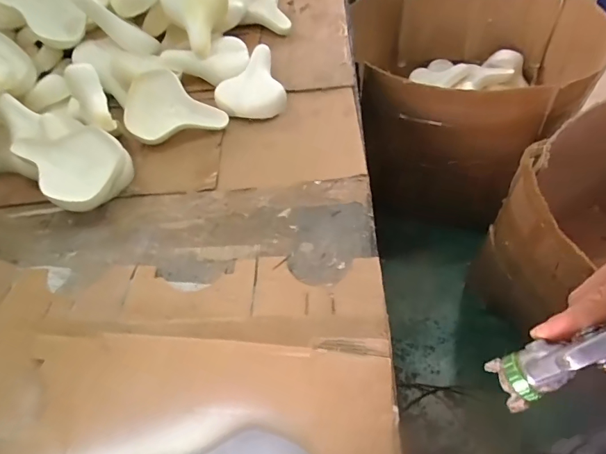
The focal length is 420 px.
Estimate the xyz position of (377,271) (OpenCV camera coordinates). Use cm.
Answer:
(14.1, 8.3, 78.9)

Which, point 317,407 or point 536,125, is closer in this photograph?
point 317,407

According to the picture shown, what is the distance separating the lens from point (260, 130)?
1.107m

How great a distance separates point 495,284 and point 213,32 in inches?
47.36

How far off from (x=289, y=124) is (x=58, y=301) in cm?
68.6

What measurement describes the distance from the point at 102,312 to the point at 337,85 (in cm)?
86.4

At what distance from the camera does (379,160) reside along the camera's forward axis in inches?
63.03

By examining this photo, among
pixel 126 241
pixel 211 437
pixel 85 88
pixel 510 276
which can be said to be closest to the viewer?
pixel 211 437

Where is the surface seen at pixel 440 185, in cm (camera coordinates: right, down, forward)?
(51.9, -15.9, 158.2)

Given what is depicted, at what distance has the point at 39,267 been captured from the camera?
876 millimetres

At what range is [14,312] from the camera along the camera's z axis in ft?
2.589

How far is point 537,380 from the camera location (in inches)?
10.63

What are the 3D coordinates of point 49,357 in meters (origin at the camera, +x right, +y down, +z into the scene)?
(-0.439, 0.227, 0.726)

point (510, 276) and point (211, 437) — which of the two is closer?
point (211, 437)

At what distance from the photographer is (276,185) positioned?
3.292 ft

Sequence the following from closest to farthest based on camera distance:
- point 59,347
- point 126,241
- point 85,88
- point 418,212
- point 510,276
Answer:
point 59,347
point 126,241
point 85,88
point 510,276
point 418,212

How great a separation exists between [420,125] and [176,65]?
2.638ft

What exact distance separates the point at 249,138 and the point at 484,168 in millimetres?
840

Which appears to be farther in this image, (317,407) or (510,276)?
(510,276)

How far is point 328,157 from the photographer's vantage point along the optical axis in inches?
40.95

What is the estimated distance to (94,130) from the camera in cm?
95.8

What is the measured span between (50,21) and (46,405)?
103.1 cm

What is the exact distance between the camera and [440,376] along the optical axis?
1404 millimetres
